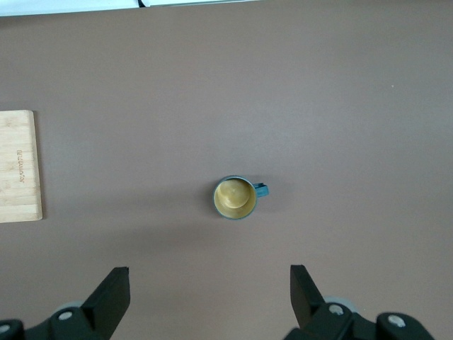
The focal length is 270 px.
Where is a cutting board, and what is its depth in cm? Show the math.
Pixel: (19, 173)
Edge pixels: (21, 110), (21, 221)
Size in the image = 221 - 110 = 111 px
Physical size ≈ 23.7 cm
Depth = focal length × physical size / size in the image = 270 × 23.7 / 111 = 57.6 cm
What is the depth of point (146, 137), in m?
0.597
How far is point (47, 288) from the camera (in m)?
0.613
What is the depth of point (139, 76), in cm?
59.0
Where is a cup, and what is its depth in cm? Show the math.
Pixel: (236, 195)
Edge pixels: (220, 214), (249, 181)
Size in the image = √((249 - 220)² + (214 - 181)²) = 44 px
Physical size ≈ 9.1 cm
Depth = focal length × physical size / size in the image = 270 × 9.1 / 44 = 55.8 cm
